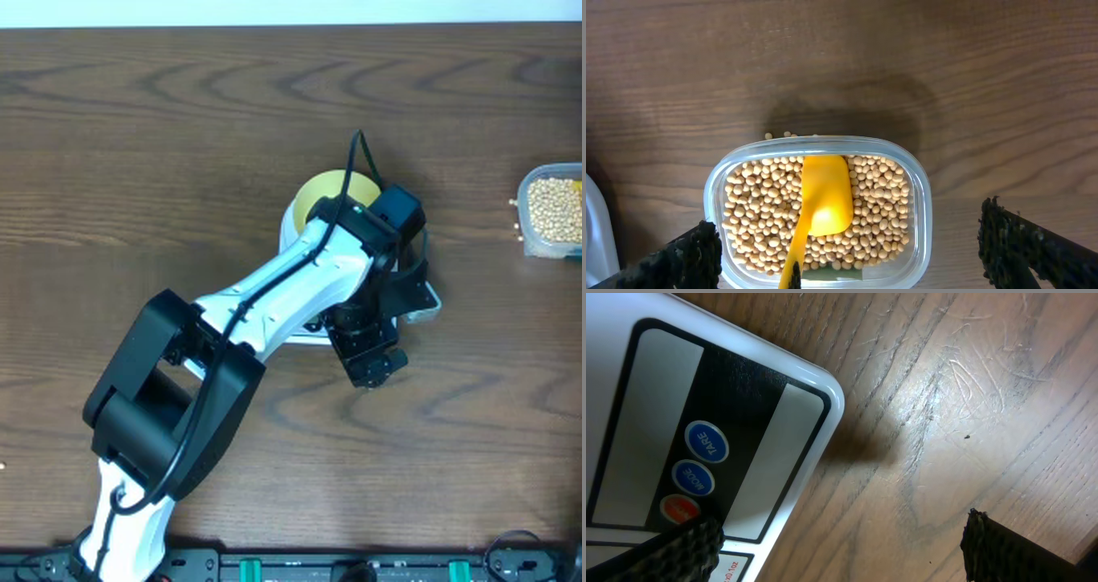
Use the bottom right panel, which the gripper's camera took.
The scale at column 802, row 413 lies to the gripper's left.
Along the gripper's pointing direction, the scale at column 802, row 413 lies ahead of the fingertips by 1.0 centimetres.
